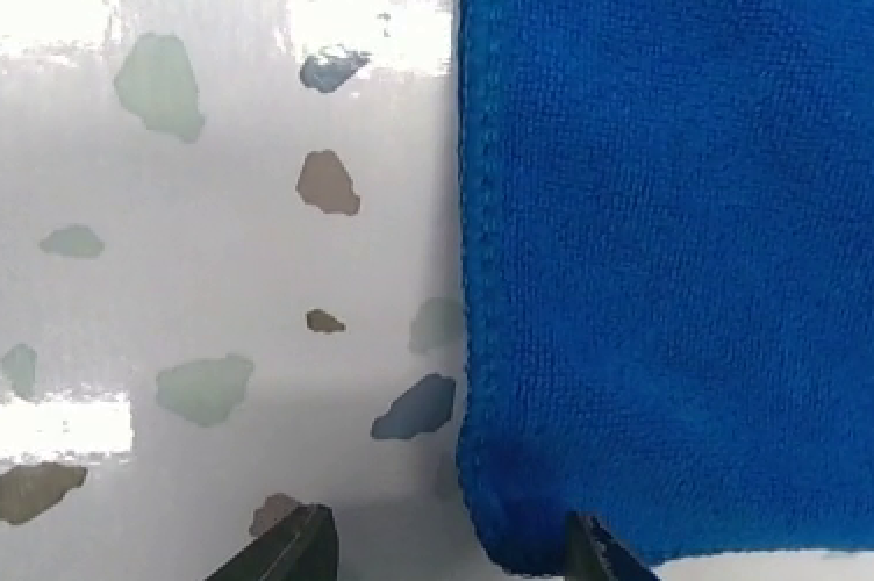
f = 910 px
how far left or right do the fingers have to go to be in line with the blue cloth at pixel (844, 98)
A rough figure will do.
Right 7 centimeters

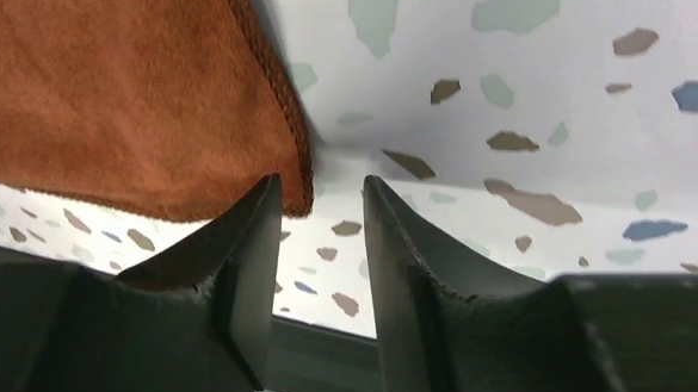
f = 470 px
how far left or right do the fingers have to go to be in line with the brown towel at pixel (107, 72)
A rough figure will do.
Left 7 centimeters

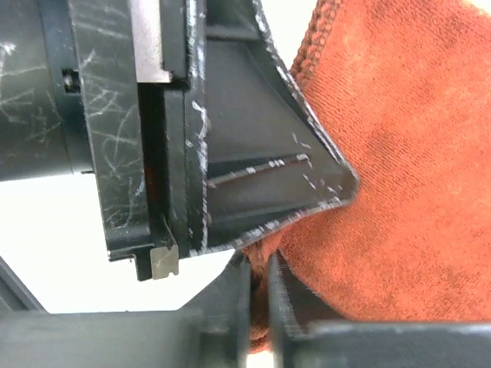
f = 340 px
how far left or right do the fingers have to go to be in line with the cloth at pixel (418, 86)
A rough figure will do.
Right 6 centimeters

